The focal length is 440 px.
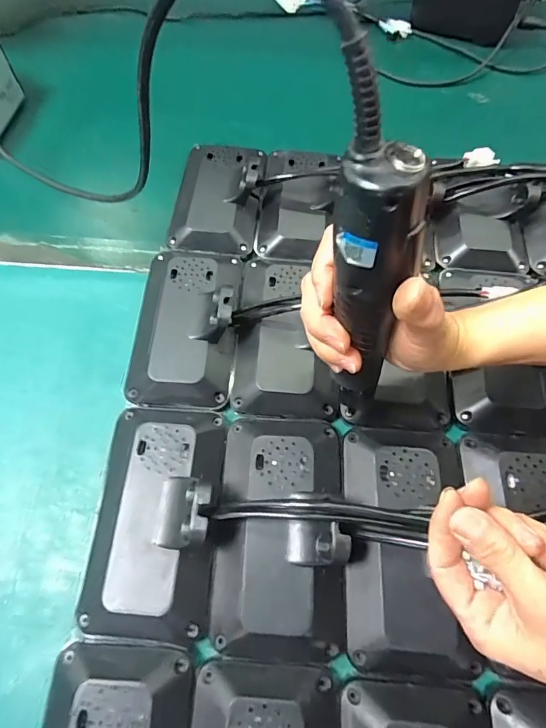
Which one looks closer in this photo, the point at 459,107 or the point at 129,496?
the point at 129,496

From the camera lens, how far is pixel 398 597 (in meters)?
0.33

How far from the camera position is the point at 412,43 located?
61.3 cm

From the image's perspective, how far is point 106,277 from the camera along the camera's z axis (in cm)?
44.6

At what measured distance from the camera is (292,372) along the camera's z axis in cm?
38.2

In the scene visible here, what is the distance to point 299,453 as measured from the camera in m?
0.35

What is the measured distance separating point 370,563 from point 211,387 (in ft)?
0.59

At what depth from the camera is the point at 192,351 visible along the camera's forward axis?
0.39 m

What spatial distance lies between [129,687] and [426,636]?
0.631 feet

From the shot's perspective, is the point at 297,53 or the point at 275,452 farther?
the point at 297,53

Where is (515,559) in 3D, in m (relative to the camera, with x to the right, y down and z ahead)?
(0.117, 0.092, 0.231)

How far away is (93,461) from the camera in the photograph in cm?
37.2

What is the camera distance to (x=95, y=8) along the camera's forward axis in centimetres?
62.6

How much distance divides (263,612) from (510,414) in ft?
0.82

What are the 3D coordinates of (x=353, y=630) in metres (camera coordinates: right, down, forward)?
(0.053, 0.175, 0.321)

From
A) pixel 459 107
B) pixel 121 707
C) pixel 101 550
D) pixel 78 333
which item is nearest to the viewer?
pixel 121 707

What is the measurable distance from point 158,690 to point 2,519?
6.74 inches

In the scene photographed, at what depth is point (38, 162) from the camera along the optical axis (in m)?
0.55

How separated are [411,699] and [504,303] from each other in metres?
0.26

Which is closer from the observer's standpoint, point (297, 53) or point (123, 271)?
point (123, 271)

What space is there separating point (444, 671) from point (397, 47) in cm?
73.6

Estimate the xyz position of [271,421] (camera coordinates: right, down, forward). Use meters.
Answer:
(-0.002, 0.044, 0.377)

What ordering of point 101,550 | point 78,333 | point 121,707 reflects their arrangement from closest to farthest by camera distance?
point 121,707, point 101,550, point 78,333
